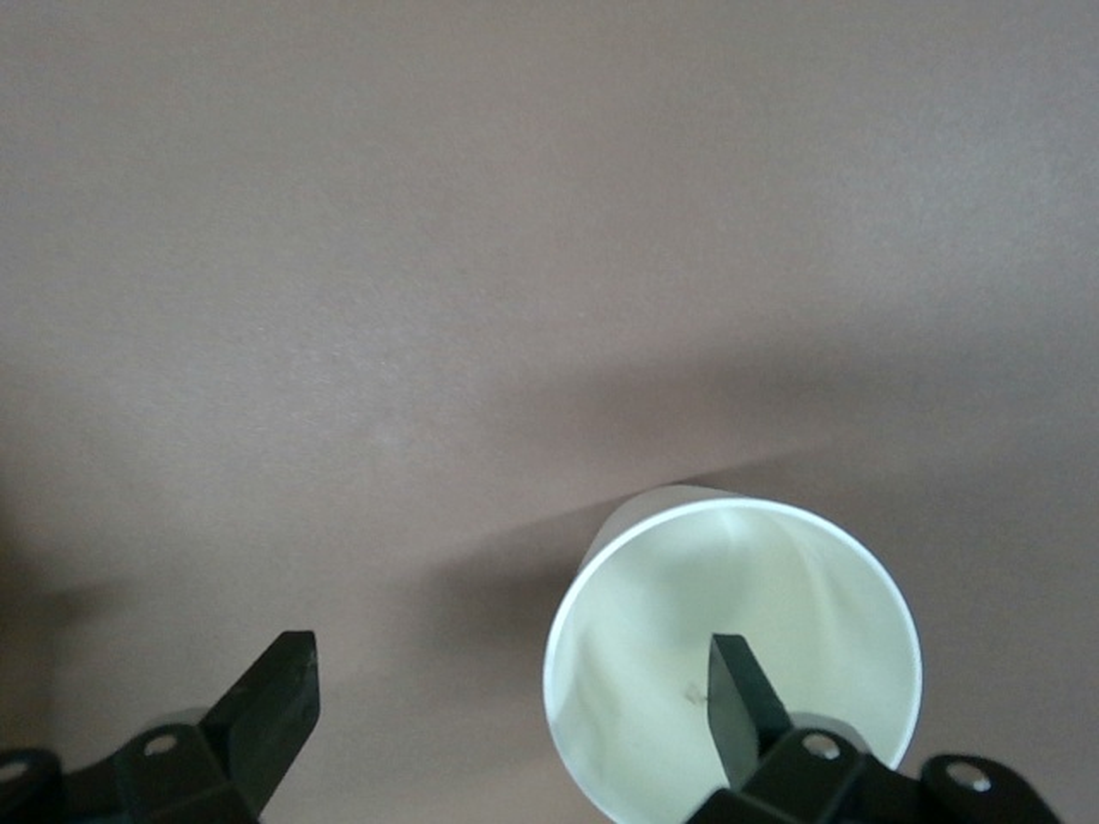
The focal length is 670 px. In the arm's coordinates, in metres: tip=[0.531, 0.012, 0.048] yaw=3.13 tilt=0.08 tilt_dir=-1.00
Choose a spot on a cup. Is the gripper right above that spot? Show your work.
Cup: at (689, 565)
Where the gripper would land: (531, 604)
Offset right in the picture ≈ 0.051 m
Offset up in the picture ≈ 0.014 m
Picture right, in the arm's axes = (cos(yaw), sin(yaw)) = (cos(3.13), sin(3.13)) = (-1.000, 0.012)
Picture up, in the arm's axes = (-sin(yaw), cos(yaw)) = (-0.012, -1.000)
Move = offset right × picture right + offset up × picture up = 0.051 × (-1.000, 0.012) + 0.014 × (-0.012, -1.000) = (-0.051, -0.013) m
Target = tip + move = (0.531, 0.012) + (-0.051, -0.013) = (0.480, -0.001) m
Length of the move = √((-0.051)² + (-0.013)²) = 0.053 m
Lined up (within 0.02 m)? 0.053 ≥ 0.02, so no
